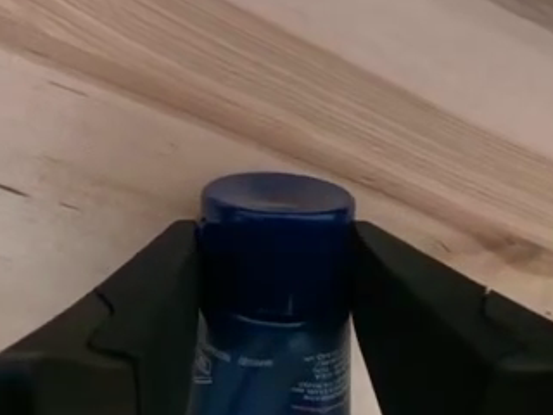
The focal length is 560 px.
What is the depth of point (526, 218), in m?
0.13
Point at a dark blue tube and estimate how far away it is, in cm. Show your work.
Position in the image: (272, 374)
Edges: (202, 315), (347, 318)
Size in pixels = √((347 − 202)² + (318 − 315)²) = 145 px
Actual size ≈ 2.6 cm
Distance from the camera = focal length × actual size / size in pixels = 560 × 2.6 / 145 = 10.0 cm
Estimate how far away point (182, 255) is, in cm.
8.9
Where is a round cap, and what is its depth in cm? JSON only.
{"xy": [275, 215], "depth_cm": 9.4}
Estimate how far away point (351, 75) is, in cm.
12.1
